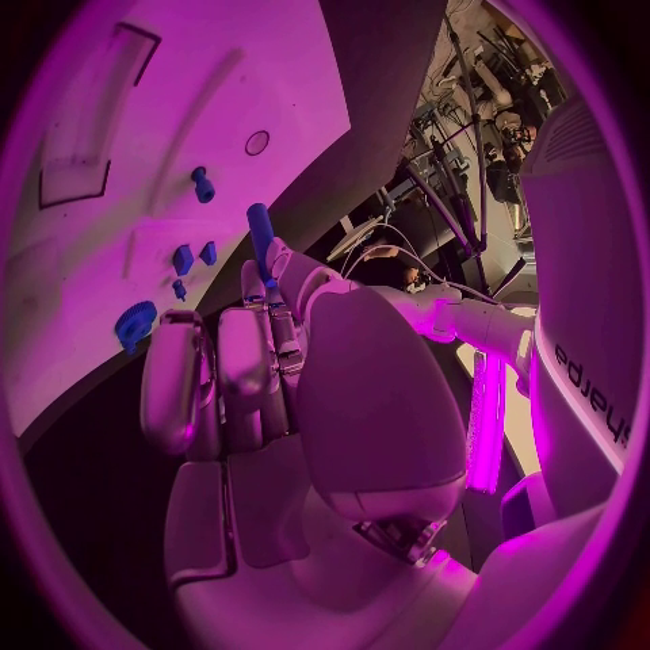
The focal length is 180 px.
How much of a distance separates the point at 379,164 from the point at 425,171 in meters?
0.93

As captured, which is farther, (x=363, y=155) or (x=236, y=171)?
(x=363, y=155)

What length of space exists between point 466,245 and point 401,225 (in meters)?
0.99

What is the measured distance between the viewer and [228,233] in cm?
20.7

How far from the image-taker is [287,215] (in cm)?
31.2

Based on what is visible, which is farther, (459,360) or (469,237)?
(459,360)

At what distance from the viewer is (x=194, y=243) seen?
165 millimetres

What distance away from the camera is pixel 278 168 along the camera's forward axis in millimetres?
168

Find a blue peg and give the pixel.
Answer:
[260,230]

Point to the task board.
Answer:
(244, 81)

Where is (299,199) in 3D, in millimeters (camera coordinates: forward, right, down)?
(285, -34, -172)

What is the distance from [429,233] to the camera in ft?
4.06

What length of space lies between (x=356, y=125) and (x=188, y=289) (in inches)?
12.20

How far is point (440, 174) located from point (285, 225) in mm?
678

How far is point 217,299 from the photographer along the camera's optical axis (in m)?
0.43

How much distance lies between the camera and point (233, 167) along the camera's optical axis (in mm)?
121

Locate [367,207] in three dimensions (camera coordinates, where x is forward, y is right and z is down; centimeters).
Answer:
(143.1, 41.8, -81.1)

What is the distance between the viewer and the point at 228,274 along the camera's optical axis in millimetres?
344

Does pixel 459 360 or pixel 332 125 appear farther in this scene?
pixel 459 360
